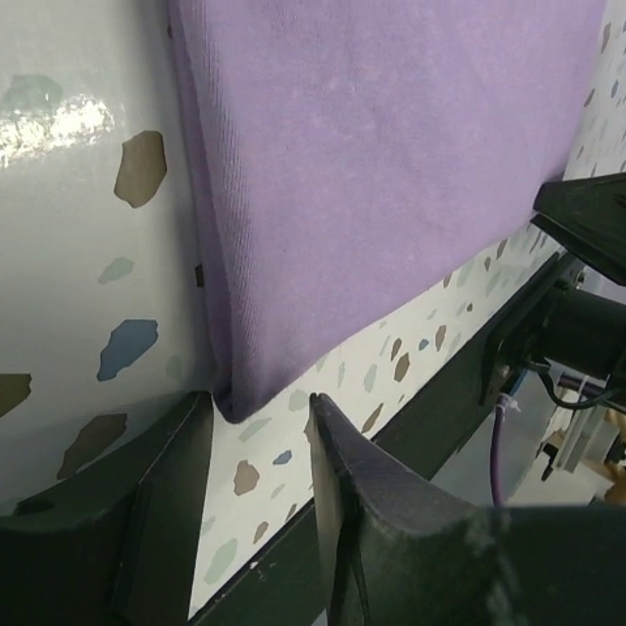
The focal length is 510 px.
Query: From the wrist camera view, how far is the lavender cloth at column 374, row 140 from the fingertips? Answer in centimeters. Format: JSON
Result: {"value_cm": 8}
